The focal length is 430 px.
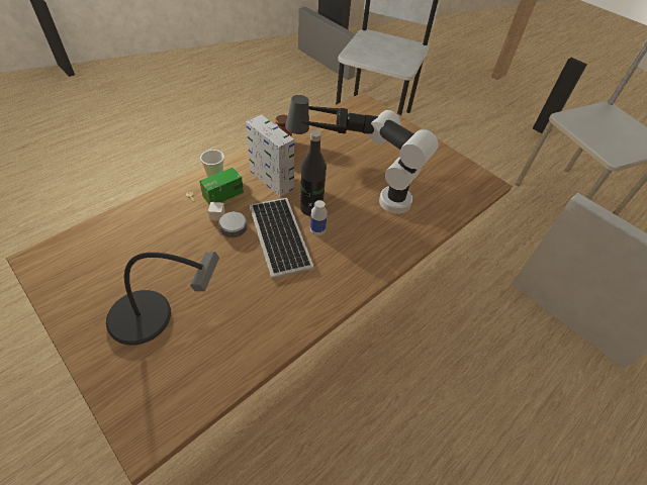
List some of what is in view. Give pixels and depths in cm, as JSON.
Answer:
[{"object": "block", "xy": [215, 210], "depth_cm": 136.5}, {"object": "keyboard", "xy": [280, 238], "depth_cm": 133.9}, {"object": "box", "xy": [221, 186], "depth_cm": 139.7}]

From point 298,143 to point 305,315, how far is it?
0.751 m

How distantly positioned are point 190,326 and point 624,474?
5.244 feet

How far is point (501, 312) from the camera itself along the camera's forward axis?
195.4cm

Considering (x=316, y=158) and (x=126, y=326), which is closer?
(x=126, y=326)

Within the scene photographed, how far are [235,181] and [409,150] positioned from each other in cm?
56.6

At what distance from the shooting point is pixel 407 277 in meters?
2.047

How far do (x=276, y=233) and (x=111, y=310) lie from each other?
504mm

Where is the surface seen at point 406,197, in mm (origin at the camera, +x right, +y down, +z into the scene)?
(281, -152, 1466)

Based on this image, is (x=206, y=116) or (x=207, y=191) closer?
(x=207, y=191)

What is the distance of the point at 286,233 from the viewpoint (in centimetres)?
135.8

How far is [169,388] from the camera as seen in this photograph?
1.043 meters

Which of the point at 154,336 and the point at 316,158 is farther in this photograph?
the point at 316,158

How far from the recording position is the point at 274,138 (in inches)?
52.81

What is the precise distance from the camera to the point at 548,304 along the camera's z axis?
1945mm

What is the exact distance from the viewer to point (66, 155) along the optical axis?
244.2 centimetres

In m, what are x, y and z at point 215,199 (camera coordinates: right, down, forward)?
(-0.351, -0.140, 1.419)

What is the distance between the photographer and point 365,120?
4.840 feet
